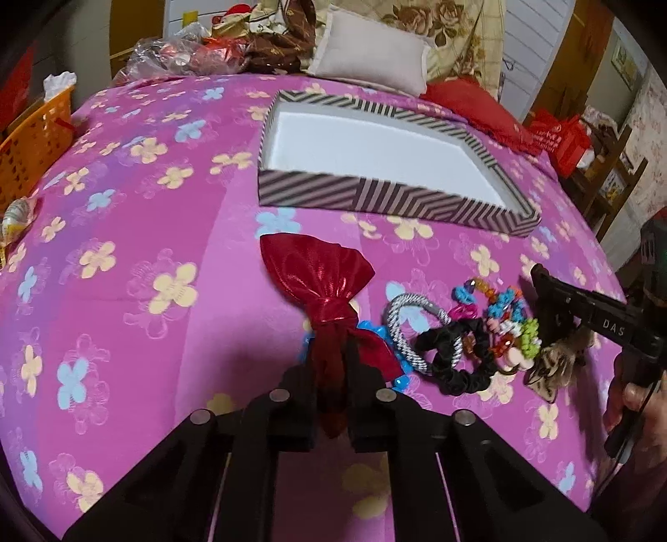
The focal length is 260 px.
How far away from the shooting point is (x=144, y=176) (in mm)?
198

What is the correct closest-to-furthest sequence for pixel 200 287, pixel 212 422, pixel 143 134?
1. pixel 212 422
2. pixel 200 287
3. pixel 143 134

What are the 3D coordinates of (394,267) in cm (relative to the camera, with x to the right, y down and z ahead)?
(4.7, -0.9, 19.1)

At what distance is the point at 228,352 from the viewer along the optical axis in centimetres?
13.3

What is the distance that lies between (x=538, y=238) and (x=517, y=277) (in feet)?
0.442

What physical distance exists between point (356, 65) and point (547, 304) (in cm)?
83.0

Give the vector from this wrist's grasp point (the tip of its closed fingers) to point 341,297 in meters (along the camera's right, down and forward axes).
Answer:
(0.004, -0.026, 0.003)

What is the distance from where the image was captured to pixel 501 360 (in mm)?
162

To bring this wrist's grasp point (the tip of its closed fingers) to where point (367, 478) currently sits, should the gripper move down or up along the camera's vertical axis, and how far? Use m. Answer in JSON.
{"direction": "down", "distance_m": 0.073}

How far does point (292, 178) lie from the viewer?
0.178 m

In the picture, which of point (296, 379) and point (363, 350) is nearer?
point (296, 379)

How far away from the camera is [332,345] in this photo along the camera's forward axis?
10.5 cm

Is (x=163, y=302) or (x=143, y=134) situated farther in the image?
(x=143, y=134)

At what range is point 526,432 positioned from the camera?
130 mm

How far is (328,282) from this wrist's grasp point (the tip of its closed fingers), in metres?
0.034

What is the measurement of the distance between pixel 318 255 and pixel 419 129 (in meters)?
0.352

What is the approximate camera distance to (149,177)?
0.199 metres

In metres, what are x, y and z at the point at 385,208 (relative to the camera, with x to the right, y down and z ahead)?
(0.045, -0.062, 0.214)

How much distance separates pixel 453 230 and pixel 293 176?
0.162 metres

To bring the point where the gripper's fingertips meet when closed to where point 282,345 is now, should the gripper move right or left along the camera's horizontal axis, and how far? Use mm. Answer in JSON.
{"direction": "left", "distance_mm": 29}

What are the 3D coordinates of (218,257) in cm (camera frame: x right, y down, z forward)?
(-8.1, -1.6, 16.6)

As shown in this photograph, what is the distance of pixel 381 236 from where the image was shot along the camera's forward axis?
0.207 m

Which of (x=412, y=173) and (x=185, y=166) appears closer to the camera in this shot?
(x=185, y=166)

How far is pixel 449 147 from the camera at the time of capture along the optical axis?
0.361 metres

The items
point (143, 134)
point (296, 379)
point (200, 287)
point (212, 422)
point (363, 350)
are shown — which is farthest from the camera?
point (143, 134)

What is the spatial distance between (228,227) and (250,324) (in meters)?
0.082

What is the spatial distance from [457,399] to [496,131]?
2.431 feet
